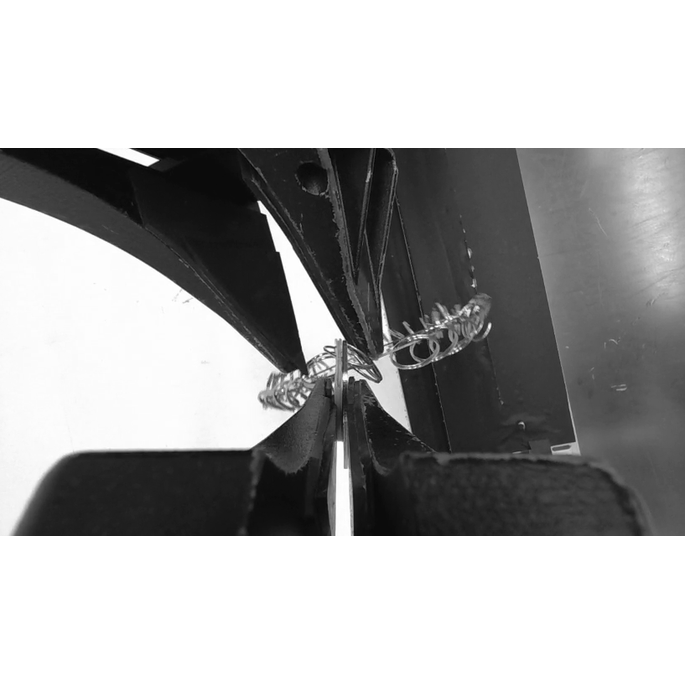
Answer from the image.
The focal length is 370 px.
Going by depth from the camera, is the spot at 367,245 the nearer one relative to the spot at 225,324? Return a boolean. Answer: true
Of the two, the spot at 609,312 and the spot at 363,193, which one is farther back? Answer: the spot at 609,312
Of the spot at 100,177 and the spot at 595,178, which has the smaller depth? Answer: the spot at 100,177
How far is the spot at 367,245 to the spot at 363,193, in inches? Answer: 0.8 inches
